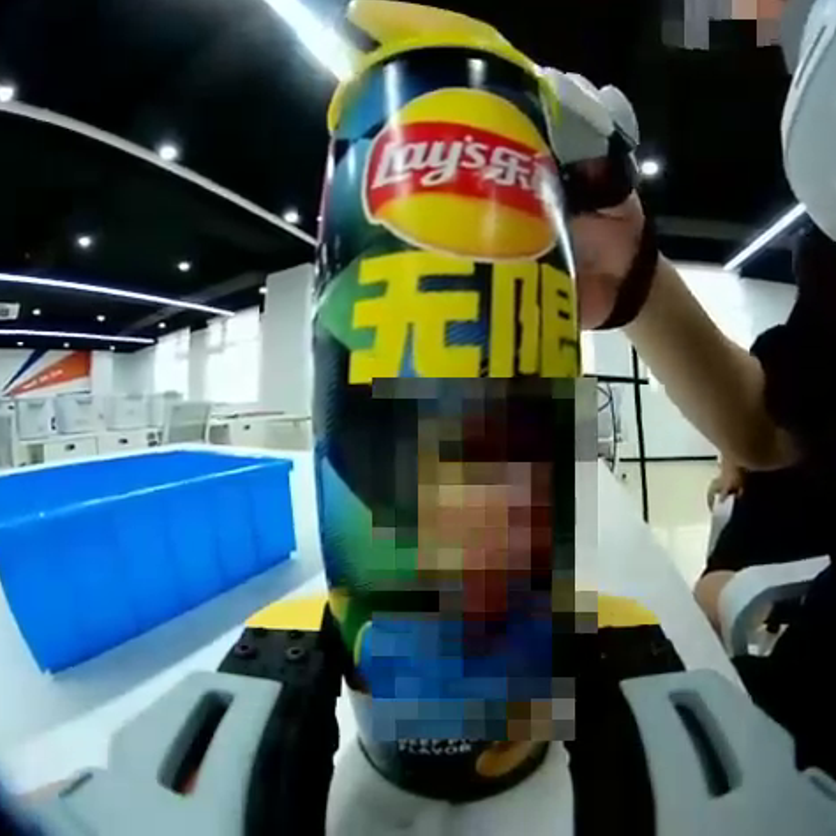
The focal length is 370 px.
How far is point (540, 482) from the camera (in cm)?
6.4
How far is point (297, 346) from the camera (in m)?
4.187
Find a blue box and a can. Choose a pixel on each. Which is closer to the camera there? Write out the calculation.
Blue box: at (179, 537), depth ≈ 15.5 cm
Can: at (445, 293), depth ≈ 5.9 cm
Compare the depths: 5.9 < 15.5
Closer: can
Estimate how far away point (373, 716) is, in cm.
6.5
